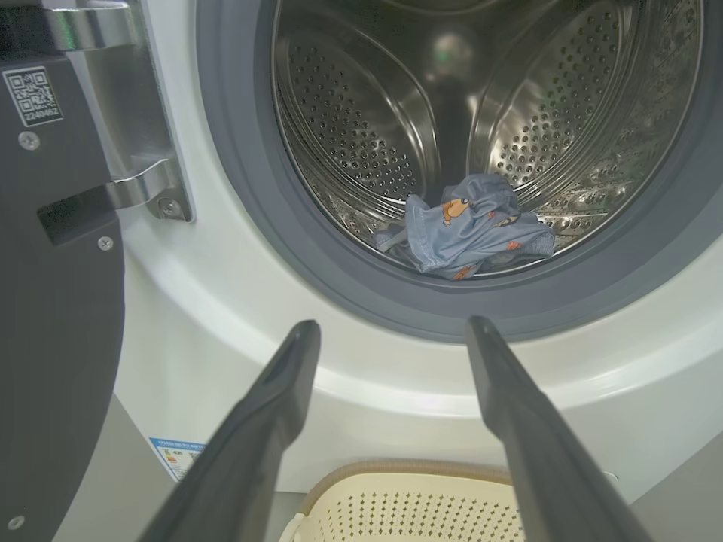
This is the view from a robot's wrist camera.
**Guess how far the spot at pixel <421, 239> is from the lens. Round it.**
That's 31 cm.

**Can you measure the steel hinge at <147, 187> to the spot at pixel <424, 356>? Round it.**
That's roughly 23 cm.

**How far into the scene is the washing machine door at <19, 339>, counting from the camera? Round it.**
Maybe 17 cm.

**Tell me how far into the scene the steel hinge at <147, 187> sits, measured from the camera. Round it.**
Somewhere near 21 cm.

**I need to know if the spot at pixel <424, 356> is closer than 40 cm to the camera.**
Yes

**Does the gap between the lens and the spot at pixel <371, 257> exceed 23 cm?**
Yes

